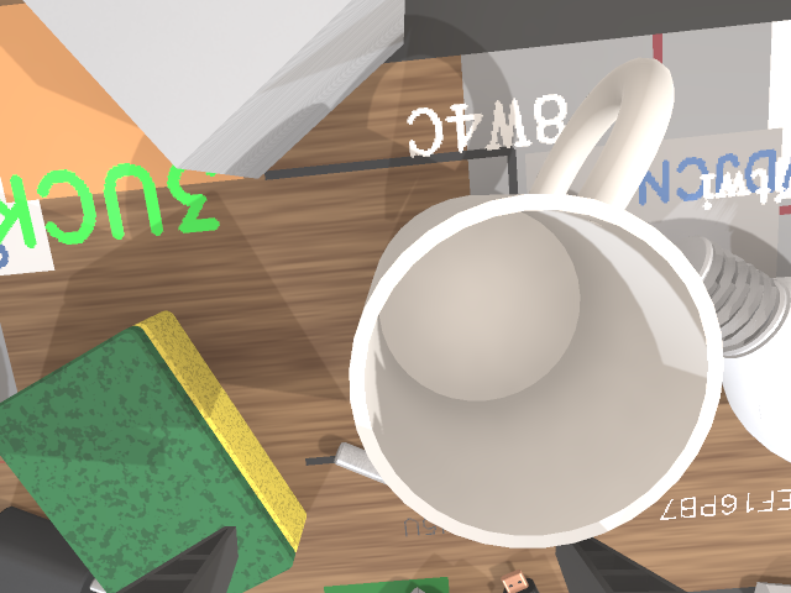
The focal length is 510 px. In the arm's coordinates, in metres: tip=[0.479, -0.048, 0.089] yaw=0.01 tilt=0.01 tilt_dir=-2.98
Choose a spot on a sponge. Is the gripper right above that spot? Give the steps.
Sponge: at (148, 460)
Going straight down, the gripper lands at: (397, 438)
Offset right in the image ≈ -0.076 m
Offset up in the image ≈ 0.007 m (measured parallel to the ground, though from here the point appears below the landing spot)
Image right, in the arm's axes = (cos(yaw), sin(yaw)) = (cos(0.01), sin(0.01)) = (1.000, 0.010)
Image up, in the arm's axes = (-sin(yaw), cos(yaw)) = (-0.010, 1.000)
Move = offset right * image right + offset up * image up = -0.076 * (1.000, 0.010) + 0.007 * (-0.010, 1.000) = (-0.076, 0.006) m
Target = tip + move = (0.479, -0.048) + (-0.076, 0.006) = (0.403, -0.042) m
Length of the move = sqrt((-0.076)^2 + 0.006^2) = 0.076 m
Lined up (within 0.02 m)? 0.076 >= 0.02, so no
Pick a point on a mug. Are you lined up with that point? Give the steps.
Mug: at (541, 344)
Going straight down, the gripper lands at: (397, 438)
Offset right in the image ≈ 0.049 m
Offset up in the image ≈ 0.036 m
Image right, in the arm's axes = (cos(yaw), sin(yaw)) = (cos(0.01), sin(0.01)) = (1.000, 0.010)
Image up, in the arm's axes = (-sin(yaw), cos(yaw)) = (-0.010, 1.000)
Move = offset right * image right + offset up * image up = 0.049 * (1.000, 0.010) + 0.036 * (-0.010, 1.000) = (0.049, 0.036) m
Target = tip + move = (0.479, -0.048) + (0.049, 0.036) = (0.528, -0.012) m
Length of the move = sqrt(0.049^2 + 0.036^2) = 0.061 m
Lined up (within 0.02 m)? 0.061 >= 0.02, so no
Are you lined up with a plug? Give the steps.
Plug: at (38, 557)
Going straight down, the gripper lands at: (397, 438)
Offset right in the image ≈ -0.122 m
Offset up in the image ≈ -0.034 m
Image right, in the arm's axes = (cos(yaw), sin(yaw)) = (cos(0.01), sin(0.01)) = (1.000, 0.010)
Image up, in the arm's axes = (-sin(yaw), cos(yaw)) = (-0.010, 1.000)
Move = offset right * image right + offset up * image up = -0.122 * (1.000, 0.010) + (-0.034) * (-0.010, 1.000) = (-0.122, -0.035) m
Target = tip + move = (0.479, -0.048) + (-0.122, -0.035) = (0.357, -0.083) m
Length of the move = sqrt((-0.122)^2 + (-0.035)^2) = 0.127 m
Lined up (within 0.02 m)? 0.127 >= 0.02, so no
